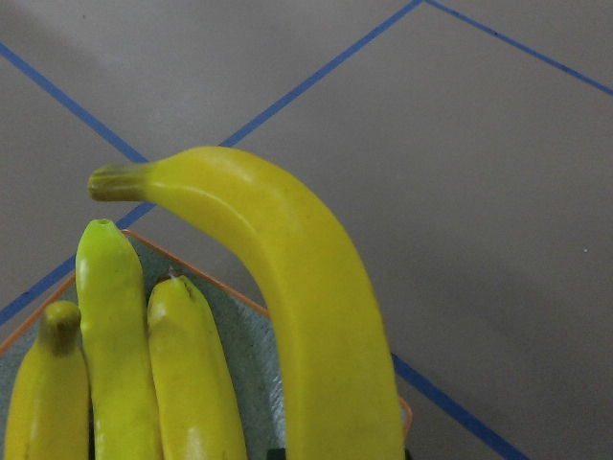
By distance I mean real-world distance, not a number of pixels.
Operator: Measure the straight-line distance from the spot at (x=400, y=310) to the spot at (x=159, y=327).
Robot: 17.6 centimetres
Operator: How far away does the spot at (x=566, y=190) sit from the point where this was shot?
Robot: 40.3 centimetres
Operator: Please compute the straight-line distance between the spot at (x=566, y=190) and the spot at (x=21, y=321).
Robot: 45.7 centimetres
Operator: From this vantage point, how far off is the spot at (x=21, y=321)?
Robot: 31.1 centimetres
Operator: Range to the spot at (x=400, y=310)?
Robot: 33.3 centimetres
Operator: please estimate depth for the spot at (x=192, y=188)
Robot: 14.2 centimetres
